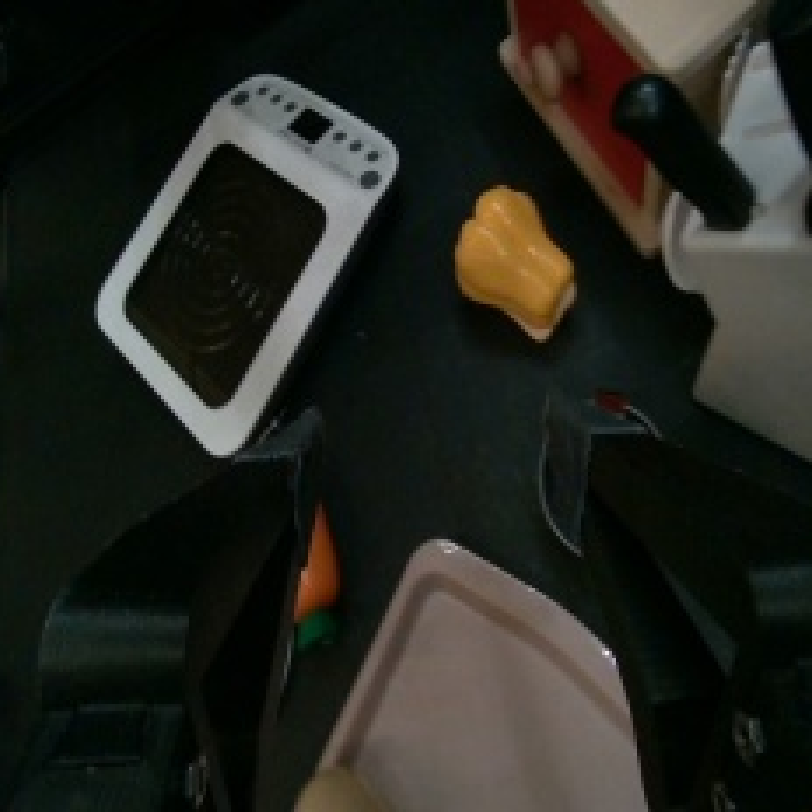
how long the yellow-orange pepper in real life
0.066 metres
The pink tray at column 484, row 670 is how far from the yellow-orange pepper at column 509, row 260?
0.152 metres
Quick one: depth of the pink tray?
0.267 metres
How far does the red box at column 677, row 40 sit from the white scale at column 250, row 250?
0.249 metres
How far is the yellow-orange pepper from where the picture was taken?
0.280 metres
